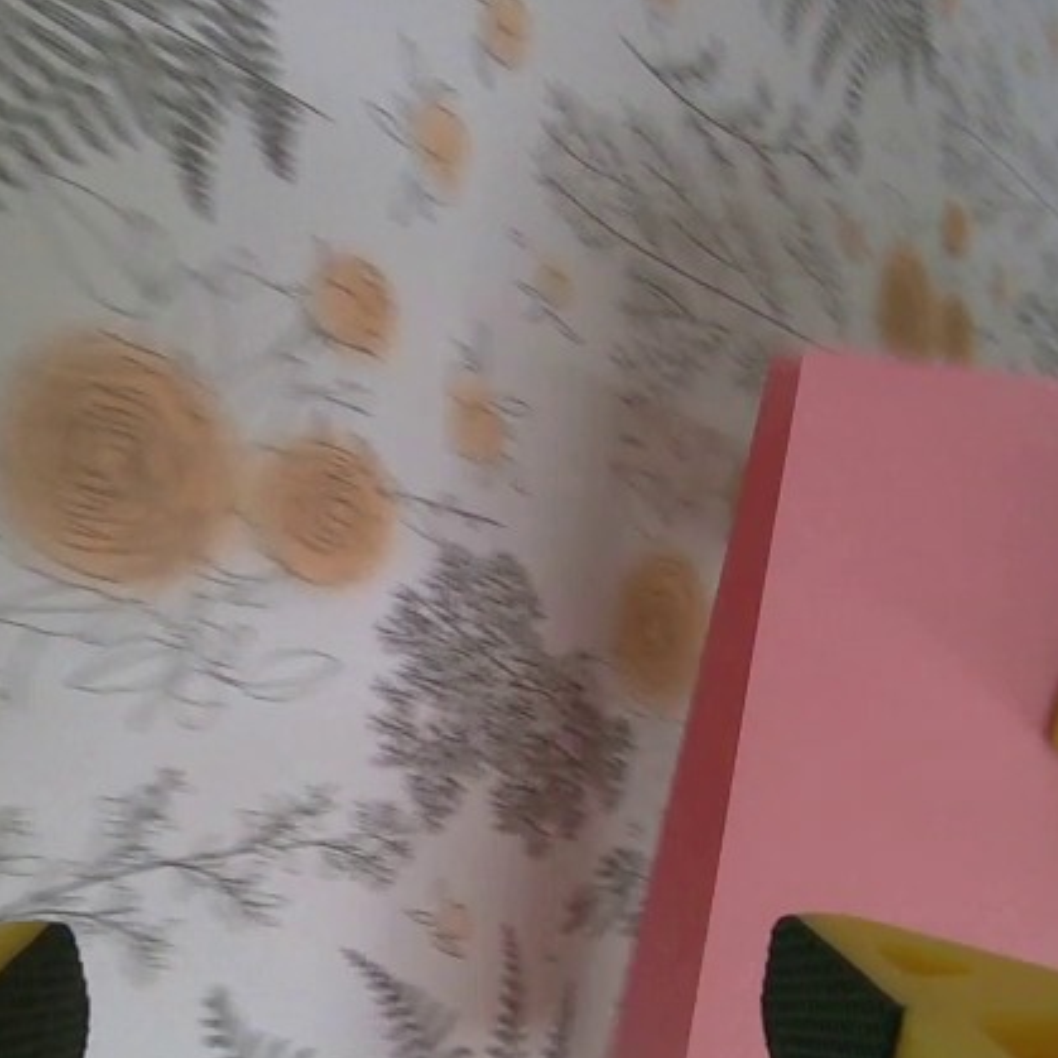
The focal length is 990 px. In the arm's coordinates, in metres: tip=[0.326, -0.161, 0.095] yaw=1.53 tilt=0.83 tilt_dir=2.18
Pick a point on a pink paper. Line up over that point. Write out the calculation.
Pink paper: pixel (983, 536)
Spot straight below the gripper: (86, 826)
Gap right in the picture ≈ 0.121 m
Gap up in the picture ≈ 0.045 m
Picture right, in the arm's axes = (cos(yaw), sin(yaw)) = (cos(1.53), sin(1.53)) = (0.041, 0.999)
Picture up, in the arm's axes = (-sin(yaw), cos(yaw)) = (-0.999, 0.041)
Move = gap right * picture right + gap up * picture up = 0.121 * (0.041, 0.999) + 0.045 * (-0.999, 0.041) = (-0.040, 0.123) m
New position = tip + move = (0.326, -0.161) + (-0.040, 0.123) = (0.286, -0.038) m
Length of the move = sqrt((-0.040)^2 + 0.123^2) = 0.129 m
Lined up before the move (within 0.02 m)? 0.129 >= 0.02, so no
